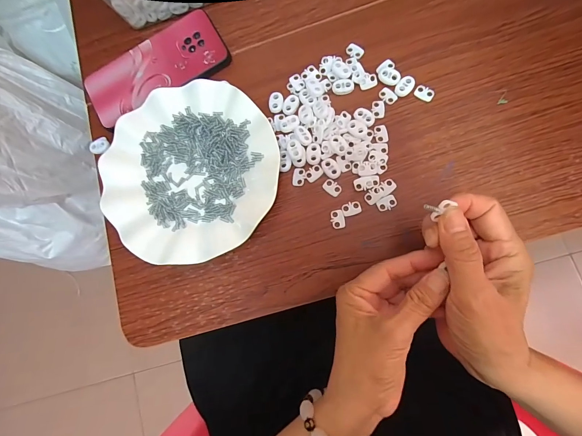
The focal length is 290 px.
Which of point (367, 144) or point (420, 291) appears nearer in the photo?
point (420, 291)

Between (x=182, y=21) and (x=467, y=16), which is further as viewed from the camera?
(x=182, y=21)

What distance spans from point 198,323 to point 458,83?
362mm

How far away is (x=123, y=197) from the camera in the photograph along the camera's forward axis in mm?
314

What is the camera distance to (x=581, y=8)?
28.4 centimetres

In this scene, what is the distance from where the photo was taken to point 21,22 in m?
0.650

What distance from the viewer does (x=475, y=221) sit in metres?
0.215

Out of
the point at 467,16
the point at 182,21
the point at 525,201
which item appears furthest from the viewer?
the point at 182,21

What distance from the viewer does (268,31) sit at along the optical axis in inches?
13.38

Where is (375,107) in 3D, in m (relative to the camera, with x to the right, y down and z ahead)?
(0.088, -0.115, 0.303)

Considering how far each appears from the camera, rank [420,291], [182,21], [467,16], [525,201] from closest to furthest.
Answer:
[420,291]
[525,201]
[467,16]
[182,21]

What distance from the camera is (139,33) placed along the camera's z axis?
0.364 meters

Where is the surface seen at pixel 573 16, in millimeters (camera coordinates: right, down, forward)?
(282, -201, 286)

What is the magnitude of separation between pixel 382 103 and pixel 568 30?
194 mm

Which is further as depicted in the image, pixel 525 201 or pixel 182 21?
pixel 182 21

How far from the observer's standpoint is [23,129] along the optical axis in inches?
19.71

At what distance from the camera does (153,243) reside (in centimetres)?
29.9

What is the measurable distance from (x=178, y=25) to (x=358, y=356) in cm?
39.2

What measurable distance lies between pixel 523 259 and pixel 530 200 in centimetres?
11.2

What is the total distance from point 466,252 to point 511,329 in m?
0.058

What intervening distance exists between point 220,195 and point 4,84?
48.7 centimetres

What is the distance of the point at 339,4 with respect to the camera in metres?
0.328

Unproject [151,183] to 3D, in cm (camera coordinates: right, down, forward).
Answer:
(-15.0, -3.7, 32.2)
